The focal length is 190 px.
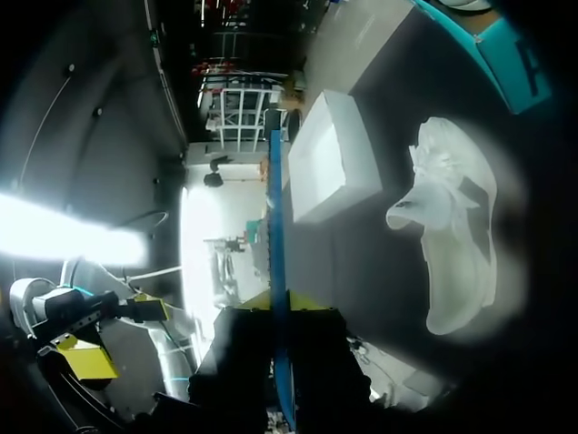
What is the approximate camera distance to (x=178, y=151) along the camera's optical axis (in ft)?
14.602

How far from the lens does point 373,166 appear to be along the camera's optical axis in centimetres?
39.9

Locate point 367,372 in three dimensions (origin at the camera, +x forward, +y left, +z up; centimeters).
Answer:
(130.0, -78.9, -151.4)

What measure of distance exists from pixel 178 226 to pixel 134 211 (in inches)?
53.13

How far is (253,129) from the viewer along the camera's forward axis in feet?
14.275

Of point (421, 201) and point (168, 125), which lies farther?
point (168, 125)

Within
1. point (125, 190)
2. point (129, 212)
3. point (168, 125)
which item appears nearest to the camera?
point (125, 190)

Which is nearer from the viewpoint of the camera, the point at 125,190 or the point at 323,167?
the point at 323,167

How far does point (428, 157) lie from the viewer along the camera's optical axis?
0.189 m

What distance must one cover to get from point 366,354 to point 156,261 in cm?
475.7

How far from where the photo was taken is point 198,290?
405.4 centimetres

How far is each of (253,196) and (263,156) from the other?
1.168 meters

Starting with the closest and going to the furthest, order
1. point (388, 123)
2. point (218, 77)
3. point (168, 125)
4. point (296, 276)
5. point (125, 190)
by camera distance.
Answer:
point (388, 123), point (296, 276), point (218, 77), point (125, 190), point (168, 125)

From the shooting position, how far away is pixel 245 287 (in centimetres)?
412.9

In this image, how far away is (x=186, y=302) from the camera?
3.940 m

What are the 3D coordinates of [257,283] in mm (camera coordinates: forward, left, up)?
(4203, 717, -1526)

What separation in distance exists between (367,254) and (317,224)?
323 mm

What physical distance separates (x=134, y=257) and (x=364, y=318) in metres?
4.006

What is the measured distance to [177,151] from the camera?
4423 millimetres

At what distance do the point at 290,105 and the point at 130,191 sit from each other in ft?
11.220

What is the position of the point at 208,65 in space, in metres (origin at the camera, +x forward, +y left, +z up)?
(2.245, 1.306, 2.521)

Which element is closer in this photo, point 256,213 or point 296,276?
point 296,276

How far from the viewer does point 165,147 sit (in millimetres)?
3762
